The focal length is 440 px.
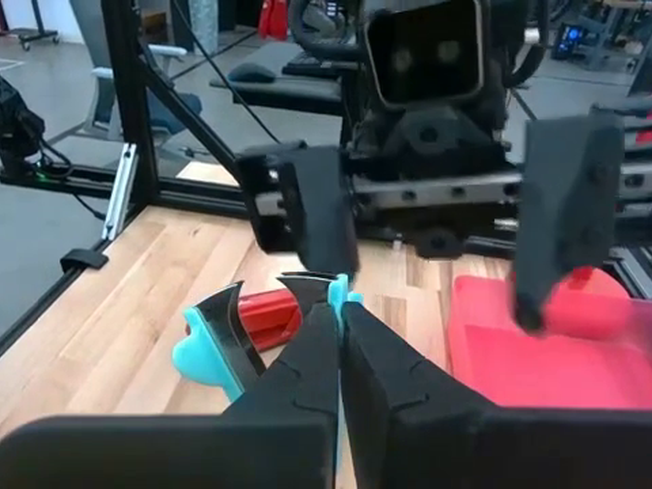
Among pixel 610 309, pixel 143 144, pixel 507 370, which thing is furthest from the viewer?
pixel 143 144

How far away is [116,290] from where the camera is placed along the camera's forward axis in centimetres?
54.3

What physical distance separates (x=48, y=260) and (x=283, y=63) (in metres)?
0.94

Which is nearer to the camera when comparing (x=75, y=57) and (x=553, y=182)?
(x=553, y=182)

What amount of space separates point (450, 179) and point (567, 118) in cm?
4.9

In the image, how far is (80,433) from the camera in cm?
3.2

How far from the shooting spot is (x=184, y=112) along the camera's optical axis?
620 mm

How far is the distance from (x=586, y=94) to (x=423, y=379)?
550.2 cm

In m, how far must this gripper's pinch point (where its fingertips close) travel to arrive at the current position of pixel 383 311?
0.46

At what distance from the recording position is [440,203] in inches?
7.56

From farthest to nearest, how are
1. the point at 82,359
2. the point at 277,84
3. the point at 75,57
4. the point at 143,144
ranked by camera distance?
the point at 75,57, the point at 277,84, the point at 143,144, the point at 82,359

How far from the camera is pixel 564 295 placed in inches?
21.32

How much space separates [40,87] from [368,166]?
4466 millimetres

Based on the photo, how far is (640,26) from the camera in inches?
210.47

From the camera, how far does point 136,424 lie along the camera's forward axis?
3.3 cm

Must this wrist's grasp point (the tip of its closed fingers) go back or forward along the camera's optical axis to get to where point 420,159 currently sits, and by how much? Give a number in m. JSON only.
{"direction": "forward", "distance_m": 0.083}

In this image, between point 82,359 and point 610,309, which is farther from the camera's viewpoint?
point 610,309

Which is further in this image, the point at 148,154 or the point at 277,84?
the point at 277,84

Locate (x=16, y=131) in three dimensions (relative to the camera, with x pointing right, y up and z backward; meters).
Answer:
(-0.509, 0.187, -0.684)

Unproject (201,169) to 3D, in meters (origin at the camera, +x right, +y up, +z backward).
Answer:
(-0.240, 0.145, -0.830)

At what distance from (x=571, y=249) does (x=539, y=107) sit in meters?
4.60

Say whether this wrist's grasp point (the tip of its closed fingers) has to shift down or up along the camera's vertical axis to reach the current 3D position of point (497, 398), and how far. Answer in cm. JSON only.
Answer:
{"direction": "down", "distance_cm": 14.1}

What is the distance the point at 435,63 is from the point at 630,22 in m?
6.72

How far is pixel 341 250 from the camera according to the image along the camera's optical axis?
16.7cm

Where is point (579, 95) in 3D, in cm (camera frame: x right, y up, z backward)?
(252.8, 149.1, -457.5)

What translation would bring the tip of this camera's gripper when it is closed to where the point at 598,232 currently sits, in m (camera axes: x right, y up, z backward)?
(0.094, 0.023, -0.053)

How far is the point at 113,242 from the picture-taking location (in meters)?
0.62
